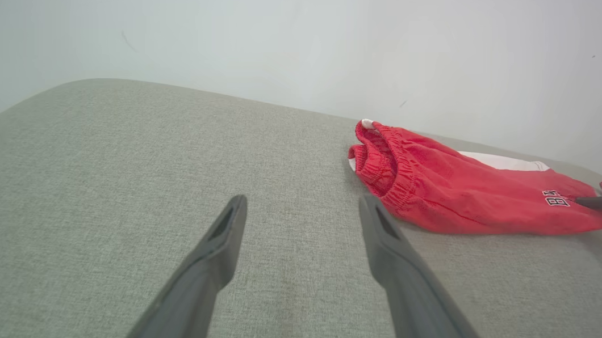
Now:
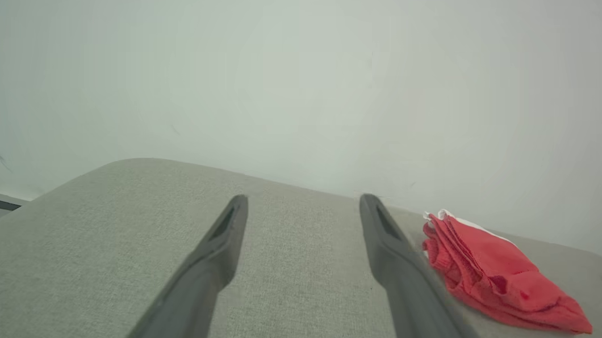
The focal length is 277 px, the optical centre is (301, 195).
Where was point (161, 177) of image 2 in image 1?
[116, 98]
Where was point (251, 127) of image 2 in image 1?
[220, 38]
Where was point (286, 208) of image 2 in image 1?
[266, 126]
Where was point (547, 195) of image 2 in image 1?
[543, 109]
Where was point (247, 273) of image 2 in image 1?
[224, 193]
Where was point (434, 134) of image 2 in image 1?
[430, 40]
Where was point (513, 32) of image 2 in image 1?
out of view
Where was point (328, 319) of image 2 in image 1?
[319, 236]
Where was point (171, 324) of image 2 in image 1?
on the gripper
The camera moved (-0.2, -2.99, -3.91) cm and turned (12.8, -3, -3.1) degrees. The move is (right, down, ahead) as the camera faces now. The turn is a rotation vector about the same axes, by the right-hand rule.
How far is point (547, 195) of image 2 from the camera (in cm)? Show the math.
In image 1: (543, 109)
Lens distortion: too large to triangulate
Estimated depth ~ 66.5 cm
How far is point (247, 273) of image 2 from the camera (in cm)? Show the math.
In image 1: (224, 193)
Lens distortion: small
Without the rotation = (224, 193) rotated by (-12.8, 3, 3.1) degrees = (236, 252)
Disparity in y = 252 - 273 = -21 px
Pixels from centre = 252 - 195 = 57 px
Depth = (focal length * move down - pixels from centre * move ahead) / disparity = (277 * (-2.99) - 57 * (-3.91)) / (-21) = (-828.23 - (-222.87)) / (-21) = -605.36 / (-21) = 28.8 cm
